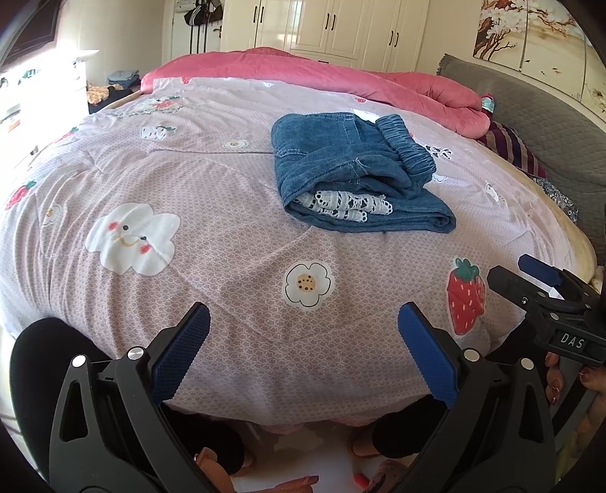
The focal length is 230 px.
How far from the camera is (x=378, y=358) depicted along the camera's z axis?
142 mm

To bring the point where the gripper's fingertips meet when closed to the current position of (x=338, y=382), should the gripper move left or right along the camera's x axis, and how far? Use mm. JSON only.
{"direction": "right", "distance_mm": 24}

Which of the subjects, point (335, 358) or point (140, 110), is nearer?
point (335, 358)

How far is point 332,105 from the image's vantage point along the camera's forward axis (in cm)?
51.1

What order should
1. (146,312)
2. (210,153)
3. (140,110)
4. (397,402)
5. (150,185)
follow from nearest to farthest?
(146,312)
(397,402)
(150,185)
(210,153)
(140,110)

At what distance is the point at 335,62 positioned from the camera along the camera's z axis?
2.12 m

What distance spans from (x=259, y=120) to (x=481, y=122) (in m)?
1.19

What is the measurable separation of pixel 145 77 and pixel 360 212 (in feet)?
3.52

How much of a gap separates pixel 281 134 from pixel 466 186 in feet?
1.03

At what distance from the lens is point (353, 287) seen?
0.528 feet

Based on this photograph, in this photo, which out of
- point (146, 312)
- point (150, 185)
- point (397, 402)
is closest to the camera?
point (146, 312)

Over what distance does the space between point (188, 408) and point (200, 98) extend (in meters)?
0.63

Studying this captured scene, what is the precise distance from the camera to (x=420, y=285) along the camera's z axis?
0.17 meters

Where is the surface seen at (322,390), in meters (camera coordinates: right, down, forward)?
(0.013, 0.101, 0.135)

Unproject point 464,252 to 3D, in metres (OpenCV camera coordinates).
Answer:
(0.165, 0.011, 0.196)

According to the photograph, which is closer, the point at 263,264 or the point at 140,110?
the point at 263,264

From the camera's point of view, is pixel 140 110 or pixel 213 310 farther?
pixel 140 110

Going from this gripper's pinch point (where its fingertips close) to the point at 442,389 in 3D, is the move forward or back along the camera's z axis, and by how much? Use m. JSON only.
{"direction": "back", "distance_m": 0.073}

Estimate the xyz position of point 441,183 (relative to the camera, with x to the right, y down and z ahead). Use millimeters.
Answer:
(208, -88, 298)

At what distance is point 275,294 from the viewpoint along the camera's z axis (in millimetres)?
150

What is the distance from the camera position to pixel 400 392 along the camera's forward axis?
14.5 centimetres

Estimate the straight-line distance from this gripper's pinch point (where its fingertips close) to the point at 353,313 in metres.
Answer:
0.04

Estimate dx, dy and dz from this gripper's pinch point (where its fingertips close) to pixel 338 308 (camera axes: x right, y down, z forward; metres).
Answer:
(0.025, 0.010, 0.022)

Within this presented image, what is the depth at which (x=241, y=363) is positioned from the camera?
12.7 cm

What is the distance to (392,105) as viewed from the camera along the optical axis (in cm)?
70.7

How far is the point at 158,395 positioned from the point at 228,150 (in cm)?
28.2

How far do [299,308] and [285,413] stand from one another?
0.08 metres
